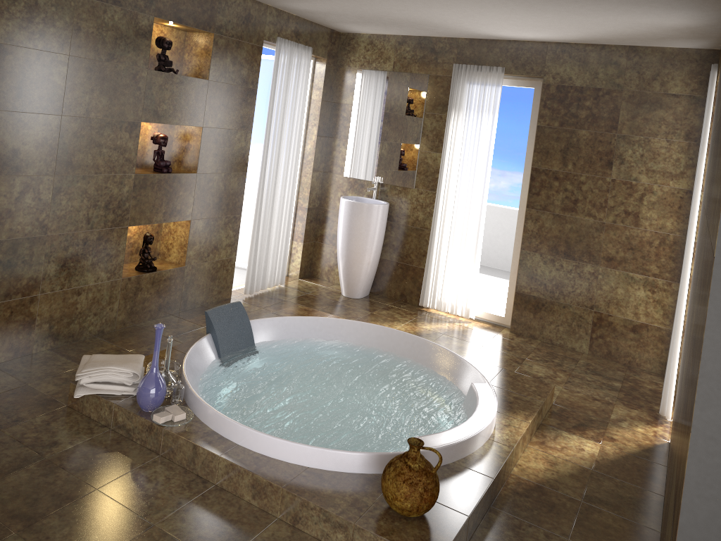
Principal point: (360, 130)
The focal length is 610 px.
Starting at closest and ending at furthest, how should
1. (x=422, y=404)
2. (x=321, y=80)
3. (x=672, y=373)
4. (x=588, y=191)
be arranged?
(x=422, y=404) < (x=672, y=373) < (x=588, y=191) < (x=321, y=80)

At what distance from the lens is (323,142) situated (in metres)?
6.13

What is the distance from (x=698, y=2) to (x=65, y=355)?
417 cm

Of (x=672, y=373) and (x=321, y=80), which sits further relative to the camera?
(x=321, y=80)

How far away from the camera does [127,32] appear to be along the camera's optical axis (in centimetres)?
393

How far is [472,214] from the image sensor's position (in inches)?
212

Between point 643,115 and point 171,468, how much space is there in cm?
405

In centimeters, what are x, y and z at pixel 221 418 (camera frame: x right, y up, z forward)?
(-63, -131, 276)

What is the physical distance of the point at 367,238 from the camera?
216 inches

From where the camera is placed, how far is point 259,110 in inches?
245

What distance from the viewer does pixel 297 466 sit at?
259cm

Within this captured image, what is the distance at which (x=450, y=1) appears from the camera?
13.5ft

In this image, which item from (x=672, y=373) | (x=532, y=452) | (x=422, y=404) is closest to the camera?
(x=532, y=452)

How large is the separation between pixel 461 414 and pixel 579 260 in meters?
2.06

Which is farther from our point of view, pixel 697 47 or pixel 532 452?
pixel 697 47

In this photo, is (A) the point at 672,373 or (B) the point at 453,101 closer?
(A) the point at 672,373

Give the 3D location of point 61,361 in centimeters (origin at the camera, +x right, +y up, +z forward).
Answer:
(-175, -135, 357)

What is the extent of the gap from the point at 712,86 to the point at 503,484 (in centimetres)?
263

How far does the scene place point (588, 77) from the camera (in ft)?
16.4

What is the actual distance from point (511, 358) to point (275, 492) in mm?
2608

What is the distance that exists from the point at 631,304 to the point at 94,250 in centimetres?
397

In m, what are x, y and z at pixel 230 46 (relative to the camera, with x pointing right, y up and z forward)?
(-1.02, 0.66, 4.79)

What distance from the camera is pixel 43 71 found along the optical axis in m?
3.47
